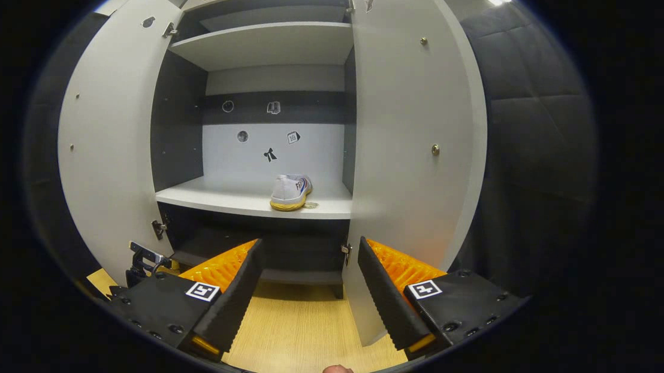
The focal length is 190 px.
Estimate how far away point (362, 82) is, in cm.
28.5
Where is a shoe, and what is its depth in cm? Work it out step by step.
Position in the image: (292, 189)
Edges: (273, 188), (306, 196)
Size in pixels = sqrt((306 - 273)^2 + (196 - 188)^2) = 34 px
Real size: about 6.5 cm
Distance = focal length * real size / size in pixels = 190 * 6.5 / 34 = 36.3 cm
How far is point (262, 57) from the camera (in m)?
0.499
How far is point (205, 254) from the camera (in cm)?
40.2
